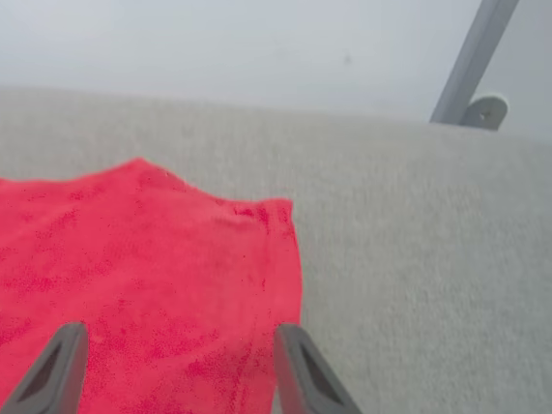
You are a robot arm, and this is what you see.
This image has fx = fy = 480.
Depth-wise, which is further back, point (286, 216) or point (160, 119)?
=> point (160, 119)
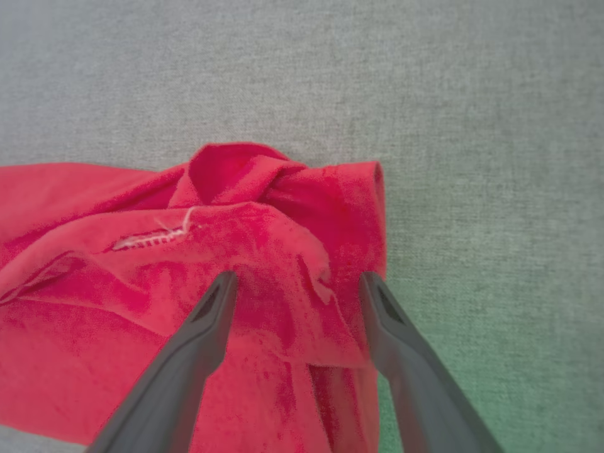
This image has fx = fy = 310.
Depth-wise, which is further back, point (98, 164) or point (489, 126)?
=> point (98, 164)
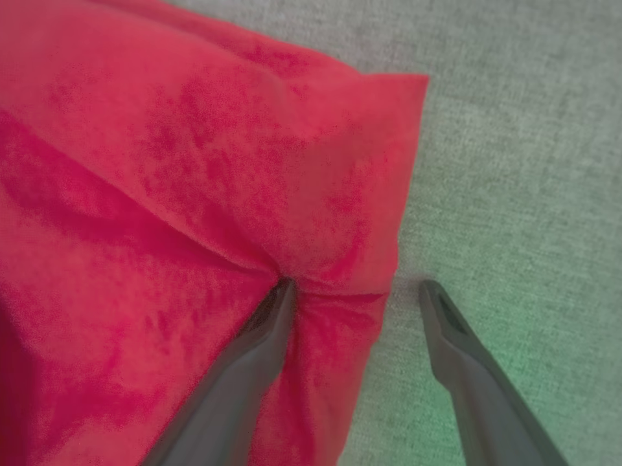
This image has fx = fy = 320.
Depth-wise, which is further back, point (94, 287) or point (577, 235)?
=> point (94, 287)
